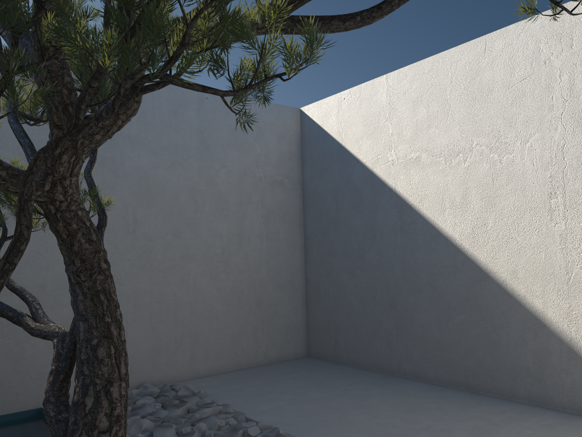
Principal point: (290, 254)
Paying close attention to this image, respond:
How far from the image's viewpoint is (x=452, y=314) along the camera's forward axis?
4109 millimetres

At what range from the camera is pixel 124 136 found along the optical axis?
172 inches

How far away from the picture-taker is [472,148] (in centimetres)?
393

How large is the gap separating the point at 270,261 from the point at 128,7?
4.63m

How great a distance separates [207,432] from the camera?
3.18 meters

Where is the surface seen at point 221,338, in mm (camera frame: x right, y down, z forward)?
(-676, 819, 4918)

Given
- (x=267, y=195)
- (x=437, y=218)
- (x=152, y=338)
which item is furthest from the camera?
(x=267, y=195)

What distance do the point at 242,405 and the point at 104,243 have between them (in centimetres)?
179

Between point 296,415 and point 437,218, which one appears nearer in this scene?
point 296,415

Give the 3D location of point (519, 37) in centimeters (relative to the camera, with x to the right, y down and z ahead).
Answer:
(164, -157, 362)

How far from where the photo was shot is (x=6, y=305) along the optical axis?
1581mm

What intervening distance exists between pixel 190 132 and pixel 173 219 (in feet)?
2.81

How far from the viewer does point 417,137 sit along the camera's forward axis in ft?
14.3

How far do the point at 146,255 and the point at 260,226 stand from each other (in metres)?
1.27

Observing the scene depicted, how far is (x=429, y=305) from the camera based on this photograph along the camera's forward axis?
14.1 feet

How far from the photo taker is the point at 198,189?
4.79m

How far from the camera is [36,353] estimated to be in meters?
3.90

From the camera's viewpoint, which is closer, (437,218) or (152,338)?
(437,218)

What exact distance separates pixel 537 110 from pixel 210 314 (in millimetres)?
3248

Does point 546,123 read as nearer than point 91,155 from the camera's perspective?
No

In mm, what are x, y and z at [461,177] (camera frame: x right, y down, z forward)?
(1364, -620, 4014)

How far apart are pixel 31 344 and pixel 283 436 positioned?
7.16 feet

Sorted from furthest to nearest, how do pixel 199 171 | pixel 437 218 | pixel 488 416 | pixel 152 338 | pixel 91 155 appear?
pixel 199 171, pixel 152 338, pixel 437 218, pixel 488 416, pixel 91 155
